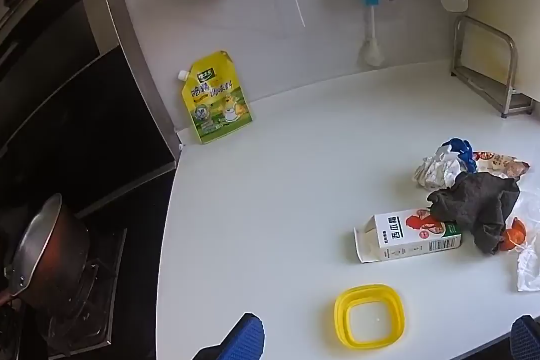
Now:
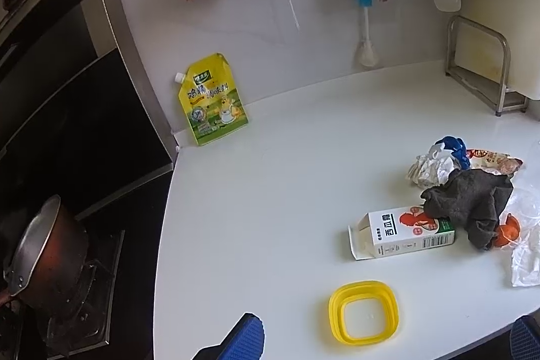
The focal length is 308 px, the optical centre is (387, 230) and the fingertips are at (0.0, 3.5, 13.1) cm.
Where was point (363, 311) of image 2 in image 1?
[369, 315]
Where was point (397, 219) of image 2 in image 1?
[404, 222]
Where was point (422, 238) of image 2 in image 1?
[428, 241]
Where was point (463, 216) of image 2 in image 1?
[470, 220]
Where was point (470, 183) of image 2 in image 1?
[477, 186]
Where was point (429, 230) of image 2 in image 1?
[436, 233]
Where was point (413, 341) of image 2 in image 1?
[419, 345]
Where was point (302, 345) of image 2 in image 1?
[306, 348]
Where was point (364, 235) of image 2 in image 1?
[370, 238]
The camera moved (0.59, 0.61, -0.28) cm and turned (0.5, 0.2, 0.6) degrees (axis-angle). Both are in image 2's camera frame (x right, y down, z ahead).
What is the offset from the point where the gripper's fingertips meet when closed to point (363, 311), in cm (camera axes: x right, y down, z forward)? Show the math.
Same point in image 1: (369, 315)
Lens distortion: small
With the camera's turn undone = (369, 315) rotated by (-0.5, -0.2, -0.6) degrees = (369, 318)
Disparity in y = 318 - 311 = 7 px, too small to triangulate
Depth ≈ 33.0 cm
Right of the camera ≈ -2.7 cm
Down from the camera ≈ 9.0 cm
From the fingertips = (right, down, depth) - fingertips = (-2.7, 9.0, 33.0) - (0.0, 3.5, 13.1) = (-2.7, 5.5, 19.9) cm
Between the fingers? no
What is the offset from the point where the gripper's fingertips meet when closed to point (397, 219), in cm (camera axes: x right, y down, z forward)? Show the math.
Same point in image 1: (404, 222)
Lens distortion: small
With the camera's turn undone = (404, 222) rotated by (-0.5, -0.2, -0.6) degrees = (403, 225)
Disparity in x = 403 - 397 = 6 px, too small to triangulate
Depth ≈ 37.5 cm
Right of the camera = (x - centre x) × depth / focal length = (397 - 387) × 37.5 / 308 = 1.2 cm
Down from the camera = (y - centre y) × depth / focal length = (219 - 230) × 37.5 / 308 = -1.3 cm
From the fingertips = (right, down, depth) - fingertips = (1.2, -1.3, 37.5) - (0.0, 3.5, 13.1) = (1.2, -4.8, 24.4) cm
Between the fingers? no
